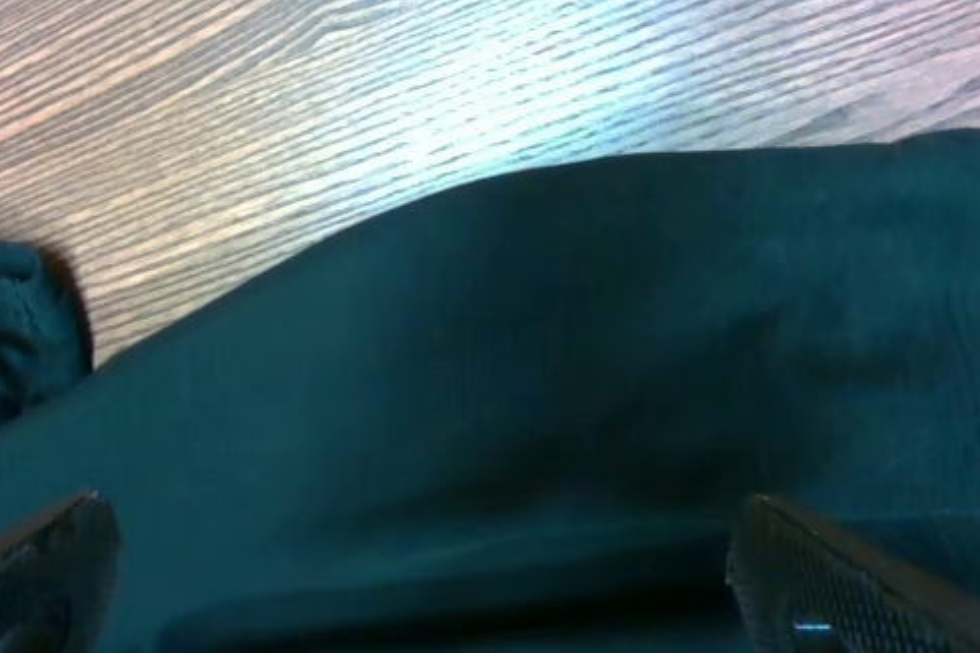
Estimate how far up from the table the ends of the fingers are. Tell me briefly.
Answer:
I'd estimate 14.3 centimeters.
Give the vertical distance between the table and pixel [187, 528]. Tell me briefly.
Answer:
It's 1.6 centimeters up.
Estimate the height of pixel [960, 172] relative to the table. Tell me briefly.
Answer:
Its height is 1.8 centimeters.
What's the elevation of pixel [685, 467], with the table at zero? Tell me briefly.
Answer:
Its height is 1.8 centimeters.
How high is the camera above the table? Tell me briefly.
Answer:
The camera is at 23.2 centimeters.
